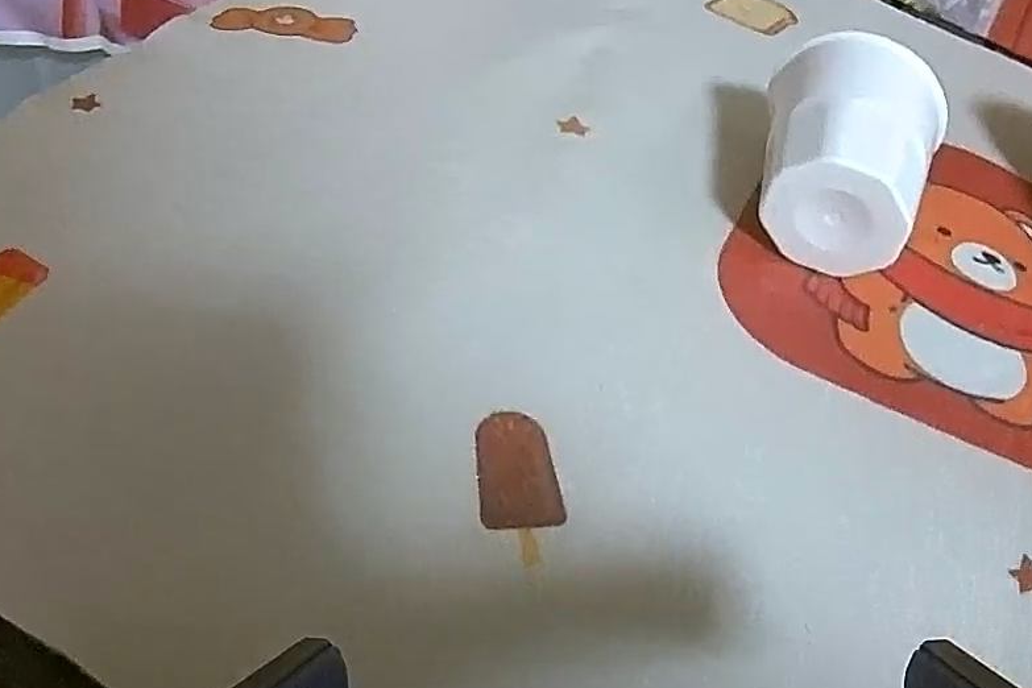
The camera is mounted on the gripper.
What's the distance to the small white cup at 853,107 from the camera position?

It's about 29.7 cm away.

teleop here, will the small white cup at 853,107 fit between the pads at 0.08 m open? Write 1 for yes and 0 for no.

1

